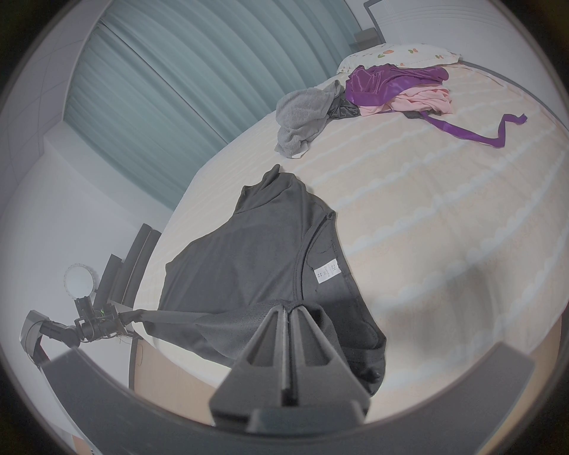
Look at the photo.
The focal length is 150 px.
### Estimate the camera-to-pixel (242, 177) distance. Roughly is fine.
about 20 in

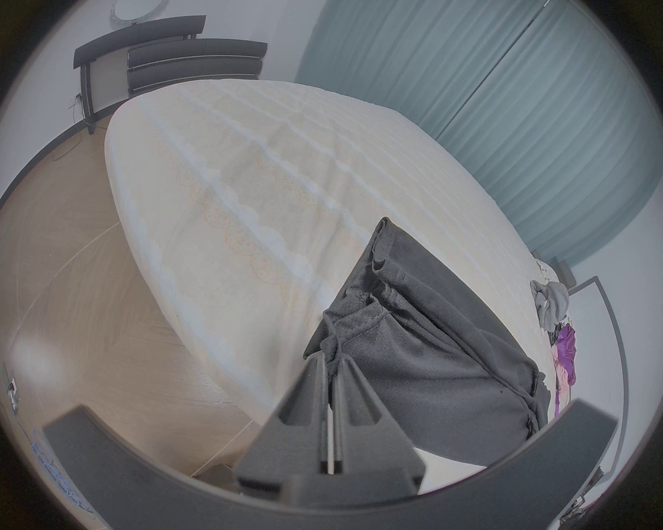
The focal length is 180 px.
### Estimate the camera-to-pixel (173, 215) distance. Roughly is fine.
about 4 in

